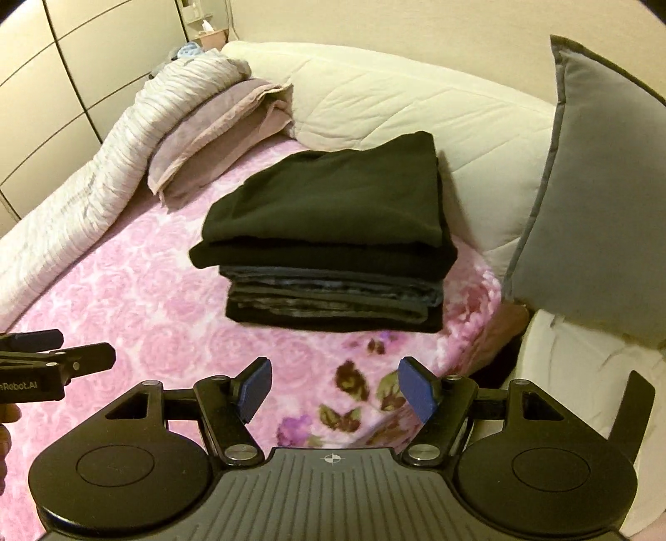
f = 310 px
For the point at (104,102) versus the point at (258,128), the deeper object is the point at (104,102).
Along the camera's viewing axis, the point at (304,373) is 43.5 cm out.
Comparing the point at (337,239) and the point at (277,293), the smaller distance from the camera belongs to the point at (337,239).
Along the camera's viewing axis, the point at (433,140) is 46.2 cm out.
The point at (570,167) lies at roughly 29.1 cm from the camera.
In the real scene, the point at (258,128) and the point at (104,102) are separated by 151.9 cm, point to point.
